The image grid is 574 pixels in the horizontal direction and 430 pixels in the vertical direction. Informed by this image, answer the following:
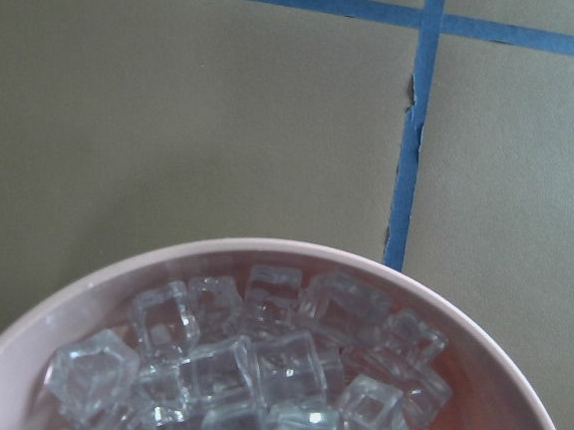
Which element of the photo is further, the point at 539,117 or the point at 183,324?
the point at 539,117

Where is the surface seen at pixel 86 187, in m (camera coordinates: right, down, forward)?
(-0.099, -0.013, 0.228)

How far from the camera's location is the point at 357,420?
0.558ft

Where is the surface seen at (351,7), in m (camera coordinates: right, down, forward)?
(0.033, -0.105, 0.234)

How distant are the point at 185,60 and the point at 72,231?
0.333 ft

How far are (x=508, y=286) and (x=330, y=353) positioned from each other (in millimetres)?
118

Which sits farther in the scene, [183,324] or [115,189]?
[115,189]

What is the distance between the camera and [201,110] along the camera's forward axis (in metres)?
0.231

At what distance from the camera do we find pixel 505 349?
0.784 ft

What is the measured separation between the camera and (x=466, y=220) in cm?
23.8

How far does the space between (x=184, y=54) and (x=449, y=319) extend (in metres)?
0.175

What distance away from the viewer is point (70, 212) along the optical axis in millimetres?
228

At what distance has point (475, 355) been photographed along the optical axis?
0.147m

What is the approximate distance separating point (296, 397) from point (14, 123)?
0.612 ft

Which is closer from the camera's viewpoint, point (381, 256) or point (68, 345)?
point (68, 345)

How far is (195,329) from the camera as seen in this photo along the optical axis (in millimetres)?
177

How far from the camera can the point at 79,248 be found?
0.228 m

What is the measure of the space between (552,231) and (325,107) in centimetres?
13.3

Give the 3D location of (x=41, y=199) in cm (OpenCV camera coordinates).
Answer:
(-12.1, -0.7, 22.7)

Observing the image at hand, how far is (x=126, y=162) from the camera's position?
0.229 meters

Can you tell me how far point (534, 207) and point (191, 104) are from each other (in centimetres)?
18.2
